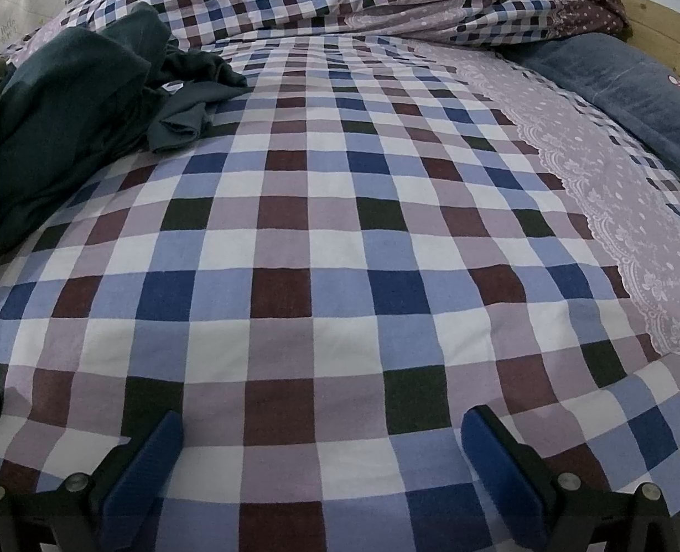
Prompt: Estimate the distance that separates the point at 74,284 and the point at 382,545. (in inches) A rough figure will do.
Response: around 7 inches

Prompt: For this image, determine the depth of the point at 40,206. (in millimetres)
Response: around 164 millimetres

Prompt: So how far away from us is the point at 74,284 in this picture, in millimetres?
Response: around 130 millimetres

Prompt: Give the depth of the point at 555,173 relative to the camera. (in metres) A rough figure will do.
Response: around 0.23 metres

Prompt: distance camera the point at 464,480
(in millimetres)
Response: around 92 millimetres

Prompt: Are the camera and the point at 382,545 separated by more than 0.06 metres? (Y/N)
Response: Y

